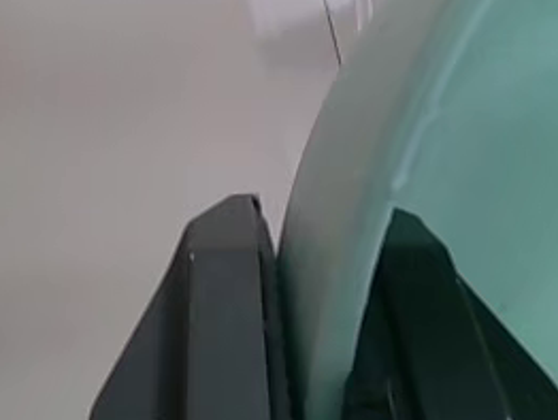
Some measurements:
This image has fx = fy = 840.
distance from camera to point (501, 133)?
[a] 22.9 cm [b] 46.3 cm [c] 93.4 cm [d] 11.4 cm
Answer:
d
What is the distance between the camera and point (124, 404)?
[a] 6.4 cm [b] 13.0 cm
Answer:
a
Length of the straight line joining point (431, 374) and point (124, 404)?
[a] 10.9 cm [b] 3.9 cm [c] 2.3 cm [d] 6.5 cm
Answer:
c
